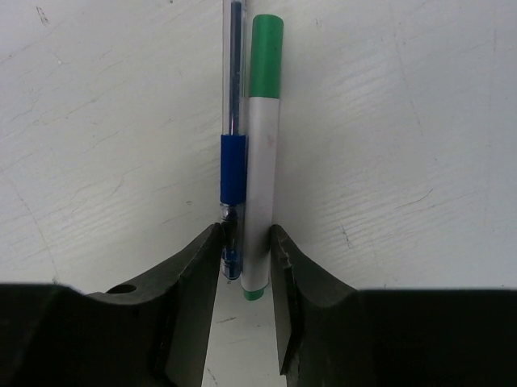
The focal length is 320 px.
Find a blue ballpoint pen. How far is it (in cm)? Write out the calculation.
Location: (232, 241)
Endpoints: (221, 139), (245, 139)
Apparent size = 245 - 221 = 24 px
Real size ~ 1.0 cm
Depth = focal length * real size / apparent size = 320 * 1.0 / 24 = 13.3 cm
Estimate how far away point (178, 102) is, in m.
0.140
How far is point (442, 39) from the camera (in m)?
0.123
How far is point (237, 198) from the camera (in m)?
0.140
